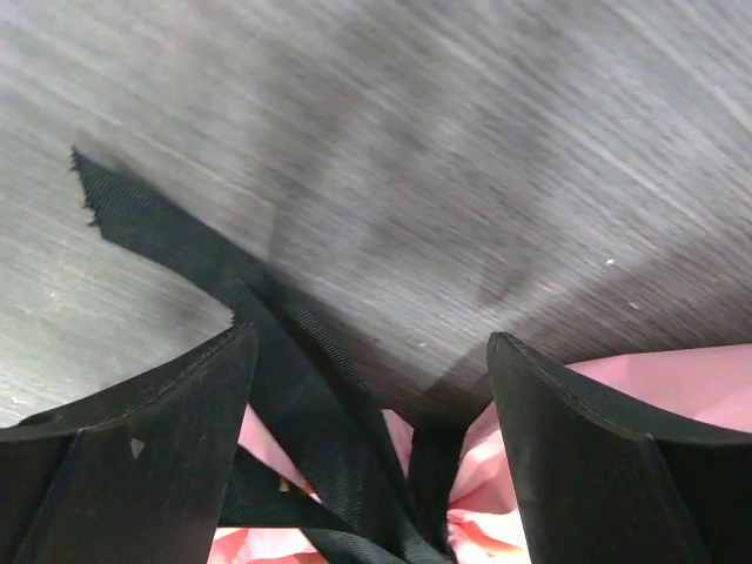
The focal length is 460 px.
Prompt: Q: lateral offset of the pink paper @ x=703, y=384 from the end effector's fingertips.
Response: 101 mm to the right

